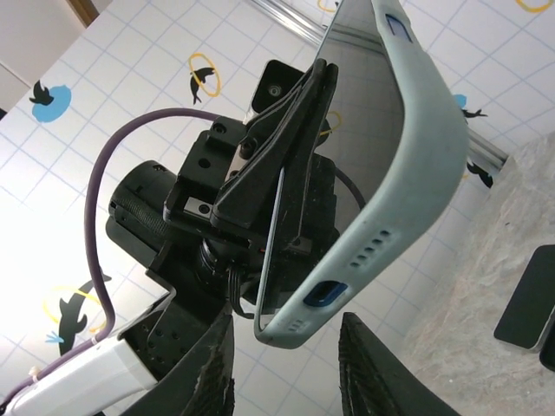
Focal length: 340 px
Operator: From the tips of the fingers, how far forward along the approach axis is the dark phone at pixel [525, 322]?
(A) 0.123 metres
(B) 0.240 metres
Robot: (B)
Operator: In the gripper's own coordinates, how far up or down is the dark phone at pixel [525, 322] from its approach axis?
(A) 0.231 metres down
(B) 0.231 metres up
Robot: (A)
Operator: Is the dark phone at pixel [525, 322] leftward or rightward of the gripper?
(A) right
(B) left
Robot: (A)
